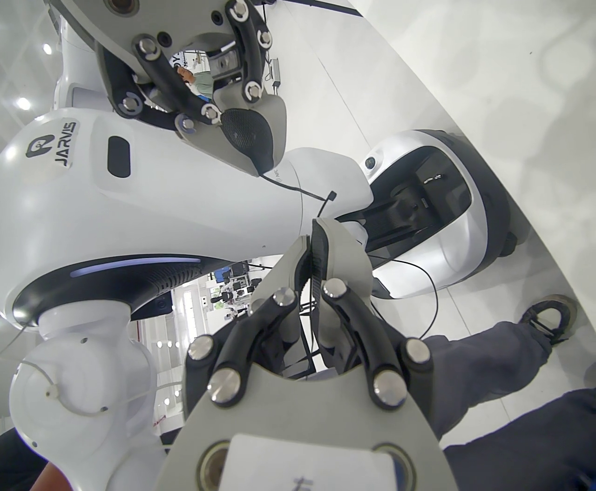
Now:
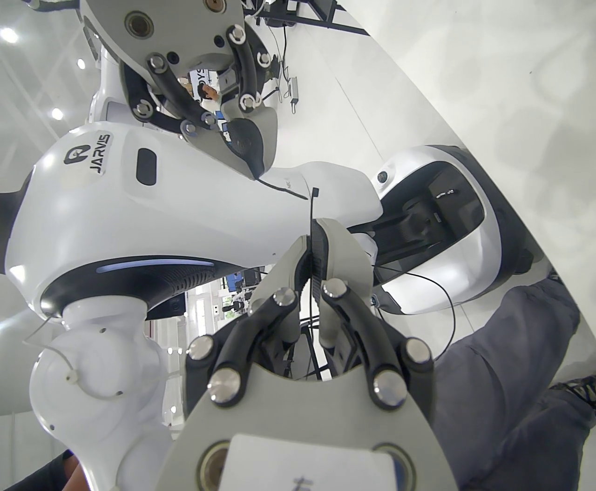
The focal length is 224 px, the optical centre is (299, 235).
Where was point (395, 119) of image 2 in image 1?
[381, 103]
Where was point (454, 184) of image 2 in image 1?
[441, 169]
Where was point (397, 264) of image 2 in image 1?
[386, 251]
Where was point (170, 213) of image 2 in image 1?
[149, 208]
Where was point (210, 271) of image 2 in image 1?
[197, 267]
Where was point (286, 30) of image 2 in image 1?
[265, 9]
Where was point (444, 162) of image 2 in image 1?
[432, 147]
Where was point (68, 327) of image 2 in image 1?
[46, 337]
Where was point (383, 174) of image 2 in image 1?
[371, 159]
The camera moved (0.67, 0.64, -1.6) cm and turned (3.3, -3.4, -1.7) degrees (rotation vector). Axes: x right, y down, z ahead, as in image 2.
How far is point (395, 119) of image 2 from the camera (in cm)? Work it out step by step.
Match in image 1: (381, 103)
Lens distortion: small
With the camera's turn undone = (381, 103) rotated by (-3.3, 3.4, 1.7) degrees = (397, 120)
Disparity in x = 397 − 395 = 2 px, too small to triangulate
Depth ≈ 126.6 cm
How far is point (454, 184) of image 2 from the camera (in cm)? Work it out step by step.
Match in image 1: (441, 169)
Lens distortion: small
With the camera's turn undone = (441, 169) rotated by (-3.3, 3.4, 1.7) degrees = (460, 185)
Disparity in x = 460 − 454 = 6 px, too small to triangulate
Depth ≈ 72.1 cm
